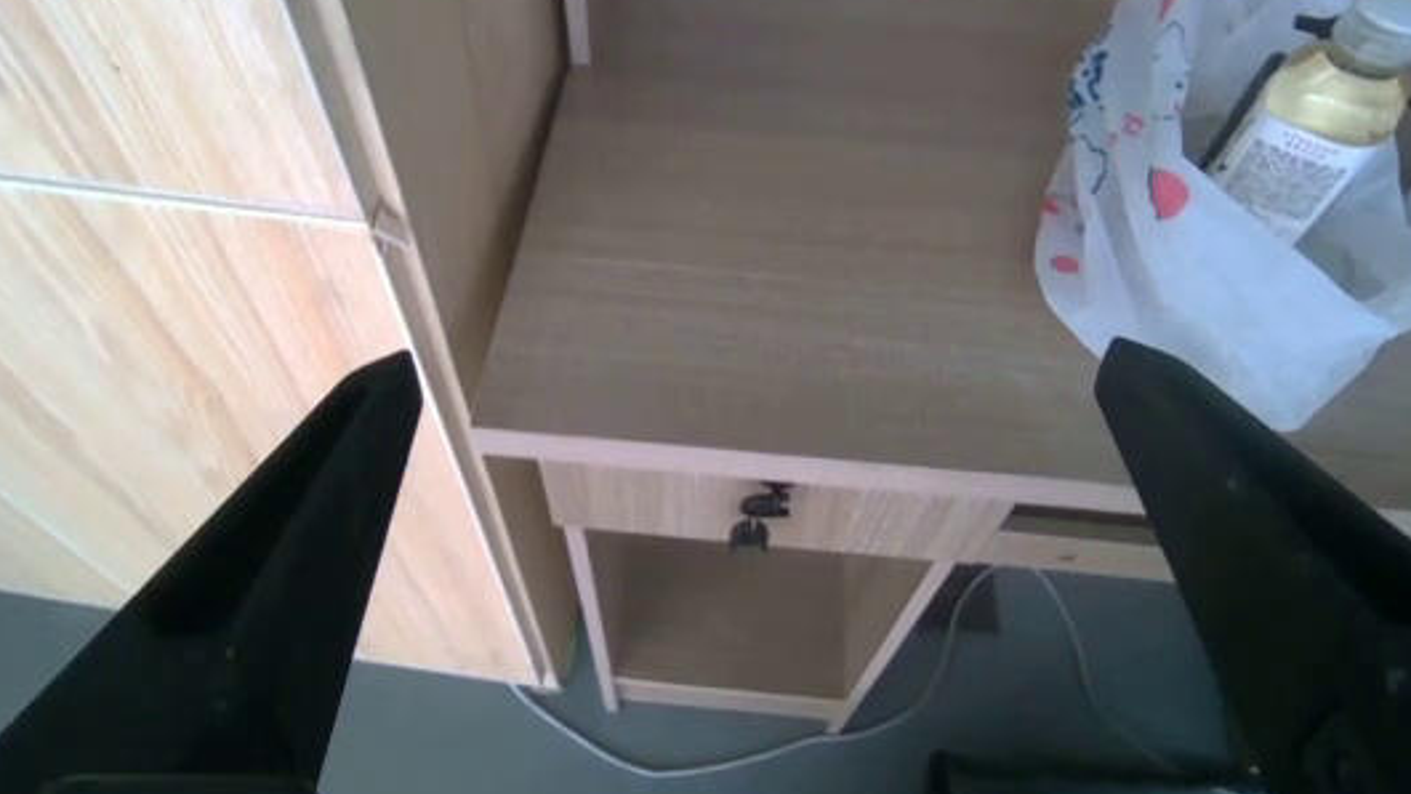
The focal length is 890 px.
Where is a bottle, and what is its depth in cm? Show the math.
Pixel: (1321, 118)
Edge pixels: (1286, 60), (1380, 143)
Span in the image = √((1380 - 1286)² + (143 - 60)²) = 125 px
Actual span ≈ 5.9 cm
Depth = focal length × actual span / span in the image = 890 × 5.9 / 125 = 42.0 cm
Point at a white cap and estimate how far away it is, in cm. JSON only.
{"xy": [1385, 27], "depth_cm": 39.7}
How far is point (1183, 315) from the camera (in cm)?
45.4
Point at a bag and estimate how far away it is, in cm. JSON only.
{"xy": [1167, 273], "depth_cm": 45.6}
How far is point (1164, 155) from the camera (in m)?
0.438
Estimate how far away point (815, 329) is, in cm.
50.9
